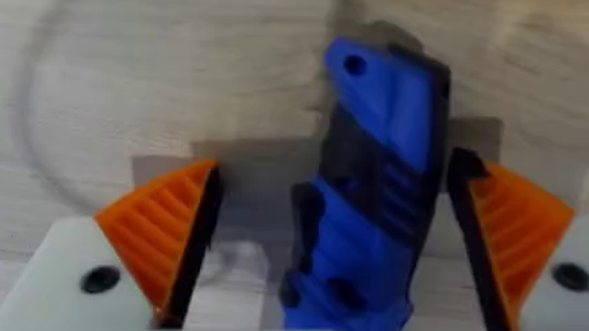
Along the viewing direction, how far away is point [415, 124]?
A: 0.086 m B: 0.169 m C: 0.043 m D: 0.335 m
B
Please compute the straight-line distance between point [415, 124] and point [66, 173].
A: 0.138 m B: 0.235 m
A
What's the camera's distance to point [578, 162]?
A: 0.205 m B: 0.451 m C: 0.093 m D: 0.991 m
A
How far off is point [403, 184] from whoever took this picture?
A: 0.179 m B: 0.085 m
A
